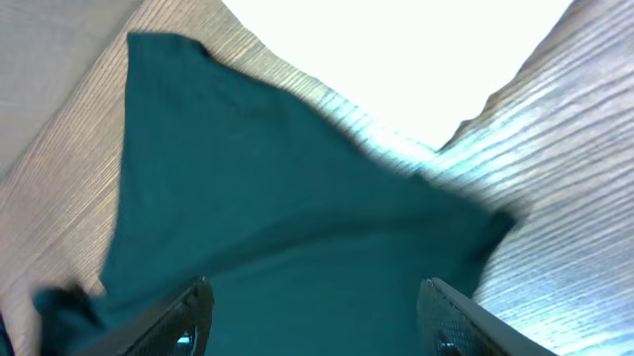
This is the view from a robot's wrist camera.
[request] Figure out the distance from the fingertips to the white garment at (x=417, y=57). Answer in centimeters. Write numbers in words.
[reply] eighteen centimetres
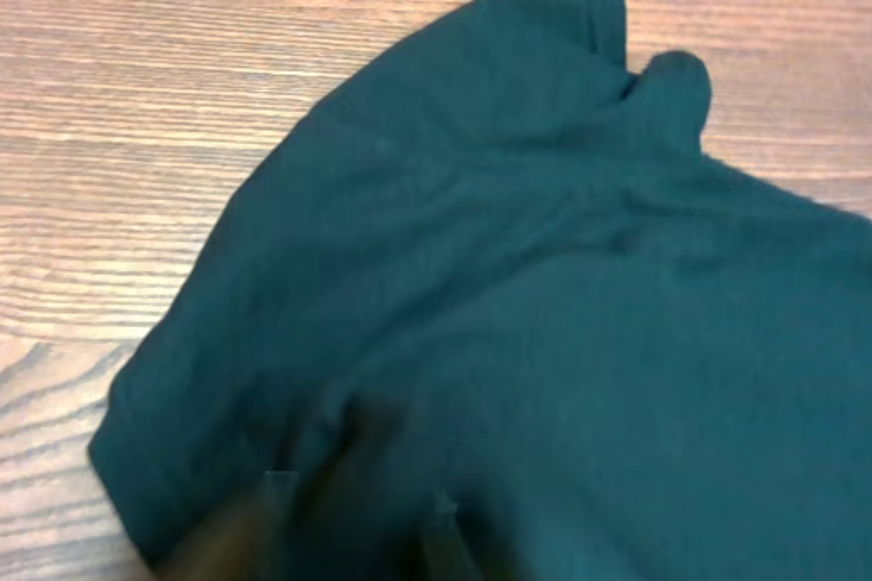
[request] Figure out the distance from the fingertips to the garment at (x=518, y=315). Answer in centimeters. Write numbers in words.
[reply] sixteen centimetres
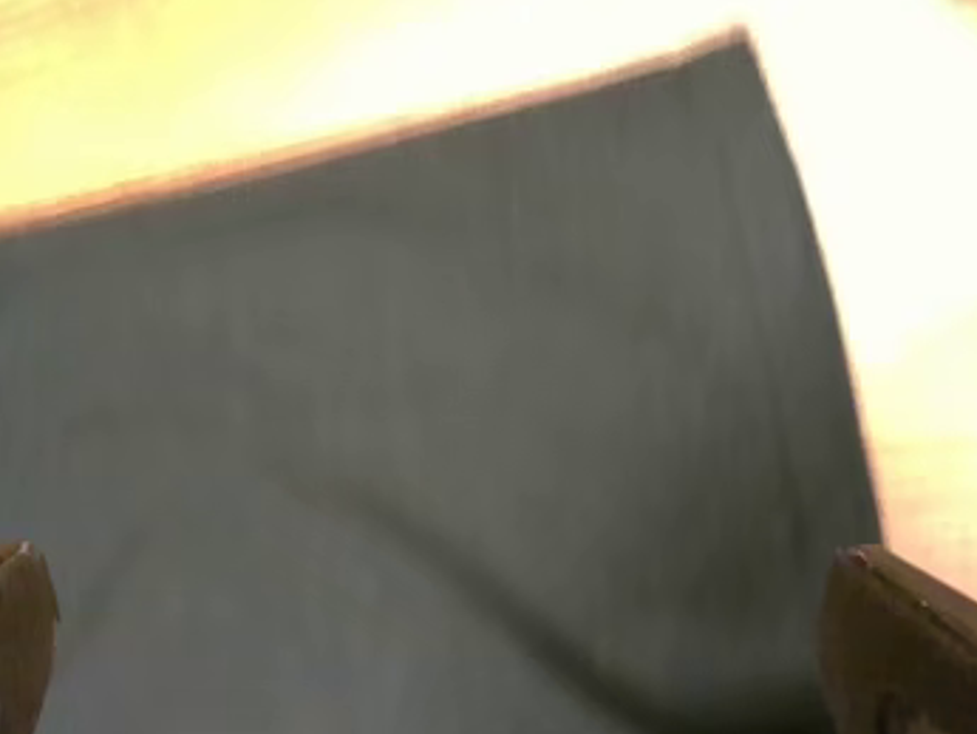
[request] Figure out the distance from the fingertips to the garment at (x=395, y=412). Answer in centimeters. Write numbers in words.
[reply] twenty-two centimetres
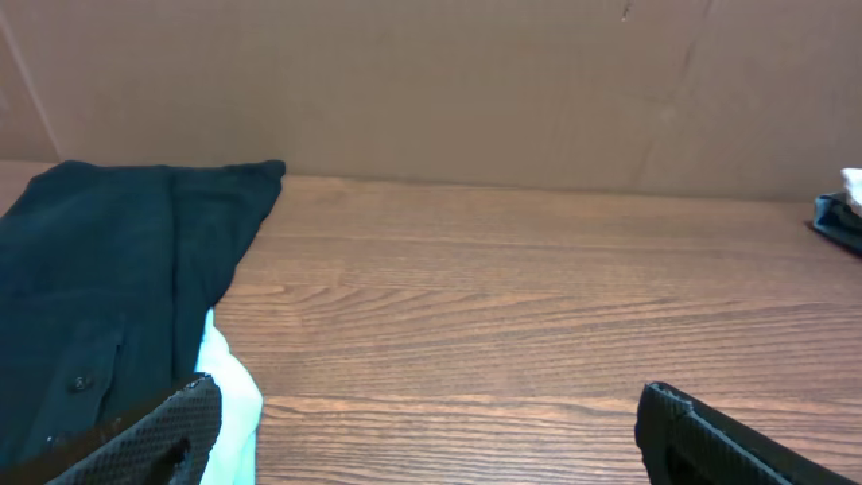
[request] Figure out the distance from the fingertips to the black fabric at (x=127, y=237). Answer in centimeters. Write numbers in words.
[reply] forty centimetres
